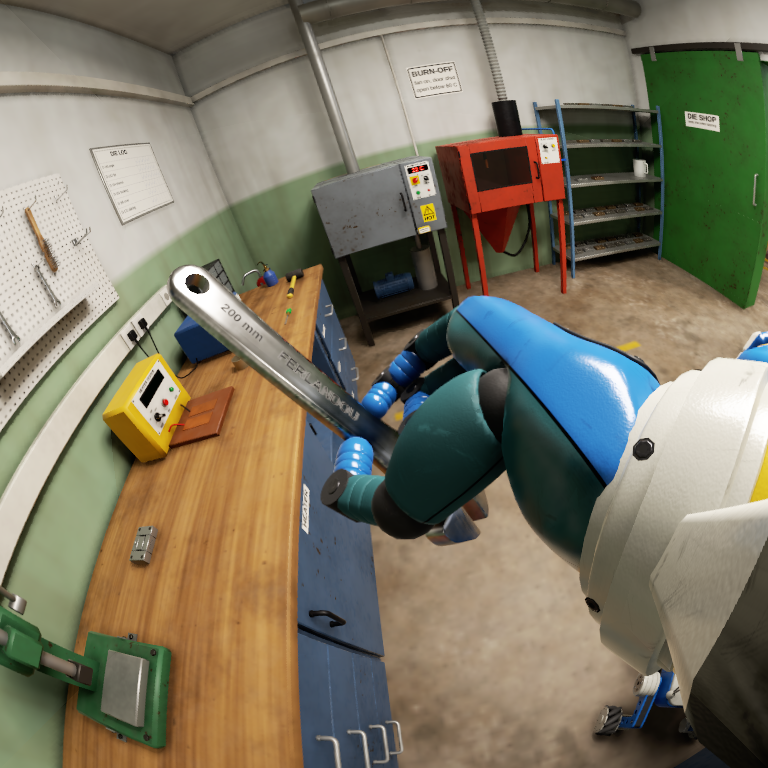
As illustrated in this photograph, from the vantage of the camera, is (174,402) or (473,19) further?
(473,19)

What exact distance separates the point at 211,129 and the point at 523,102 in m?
2.66

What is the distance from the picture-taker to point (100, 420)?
940 mm

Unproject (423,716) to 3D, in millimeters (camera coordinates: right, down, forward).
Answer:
(146, 1231, 872)

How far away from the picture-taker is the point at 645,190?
2631mm

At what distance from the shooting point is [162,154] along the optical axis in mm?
1552

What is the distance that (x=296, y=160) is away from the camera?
94.24 inches

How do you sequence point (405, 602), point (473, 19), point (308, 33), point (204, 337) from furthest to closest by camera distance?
point (473, 19)
point (308, 33)
point (204, 337)
point (405, 602)

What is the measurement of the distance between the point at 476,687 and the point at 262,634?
3.130 ft

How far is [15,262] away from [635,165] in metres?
4.31

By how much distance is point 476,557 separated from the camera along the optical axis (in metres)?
1.35

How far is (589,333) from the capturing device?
2225mm

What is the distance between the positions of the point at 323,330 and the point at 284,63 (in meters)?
2.30

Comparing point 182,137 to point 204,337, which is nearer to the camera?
point 204,337

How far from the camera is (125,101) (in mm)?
1127

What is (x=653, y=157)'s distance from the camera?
2.27 metres

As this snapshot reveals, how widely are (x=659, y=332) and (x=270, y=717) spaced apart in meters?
2.92

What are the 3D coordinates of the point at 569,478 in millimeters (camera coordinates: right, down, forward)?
(34, 17, 56)

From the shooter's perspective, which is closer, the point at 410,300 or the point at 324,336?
the point at 324,336

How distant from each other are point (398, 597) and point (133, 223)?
2131 mm

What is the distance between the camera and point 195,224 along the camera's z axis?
1.92 meters

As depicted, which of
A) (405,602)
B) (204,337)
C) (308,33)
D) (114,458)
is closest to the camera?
(114,458)

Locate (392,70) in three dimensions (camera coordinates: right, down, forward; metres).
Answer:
(0.067, -2.469, 1.971)
